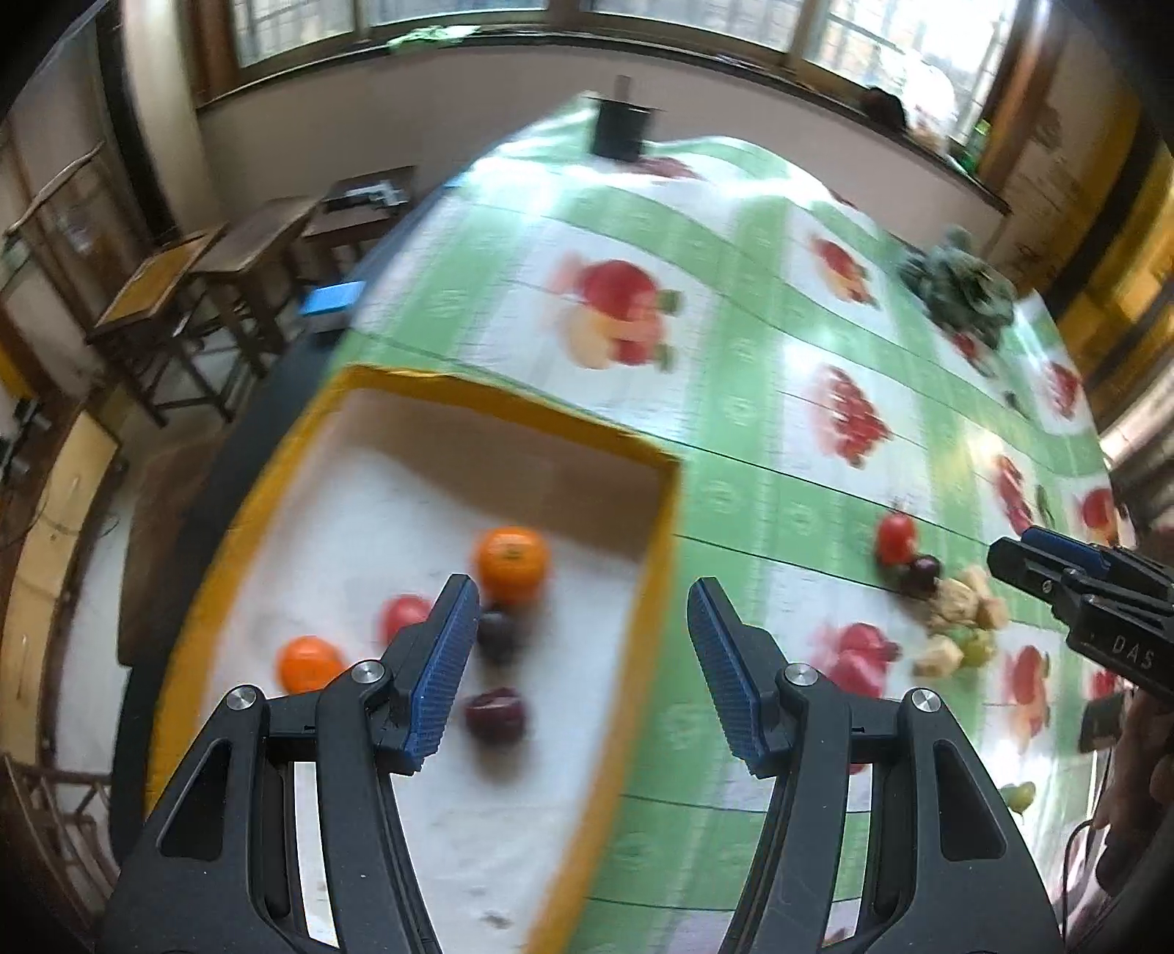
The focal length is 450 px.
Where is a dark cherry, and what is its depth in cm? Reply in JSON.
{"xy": [495, 717], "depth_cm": 16.3}
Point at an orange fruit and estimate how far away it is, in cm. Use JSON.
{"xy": [511, 558], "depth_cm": 18.7}
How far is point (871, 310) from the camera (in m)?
0.368
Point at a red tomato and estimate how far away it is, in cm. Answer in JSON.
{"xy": [401, 610], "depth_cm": 17.4}
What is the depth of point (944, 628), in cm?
20.7
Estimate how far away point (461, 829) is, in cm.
15.4
